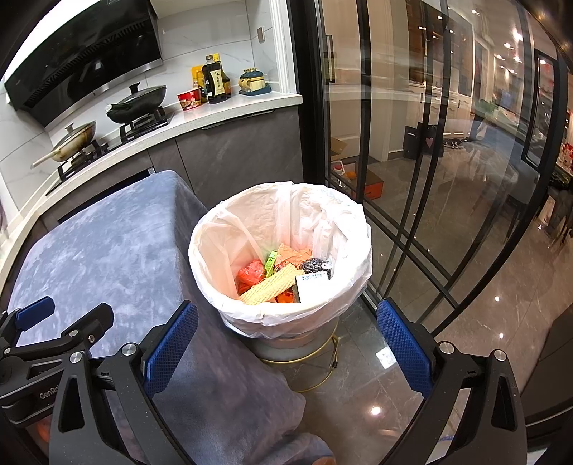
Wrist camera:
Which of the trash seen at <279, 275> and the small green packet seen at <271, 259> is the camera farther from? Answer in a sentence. The small green packet is farther.
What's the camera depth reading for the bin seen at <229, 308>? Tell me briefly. 23.5 cm.
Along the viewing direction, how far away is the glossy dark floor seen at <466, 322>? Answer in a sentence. The depth is 78.7 cm.
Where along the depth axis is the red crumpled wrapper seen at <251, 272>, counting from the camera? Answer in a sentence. Its depth is about 44.1 cm.
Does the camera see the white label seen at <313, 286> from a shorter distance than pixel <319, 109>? Yes.
